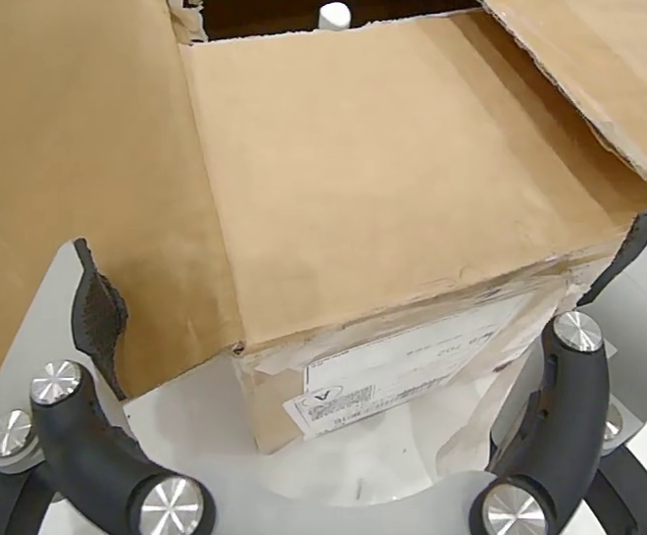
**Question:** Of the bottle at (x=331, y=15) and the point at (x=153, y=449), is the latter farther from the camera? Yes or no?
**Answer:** yes

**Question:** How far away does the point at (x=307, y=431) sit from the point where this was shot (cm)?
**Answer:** 23.5cm

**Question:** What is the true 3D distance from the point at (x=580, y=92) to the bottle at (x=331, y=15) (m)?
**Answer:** 0.125m

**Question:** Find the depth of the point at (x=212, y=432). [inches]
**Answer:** 10.1in

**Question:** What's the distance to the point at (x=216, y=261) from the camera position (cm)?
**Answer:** 13.0cm

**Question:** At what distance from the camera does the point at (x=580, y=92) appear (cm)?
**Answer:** 14.6cm

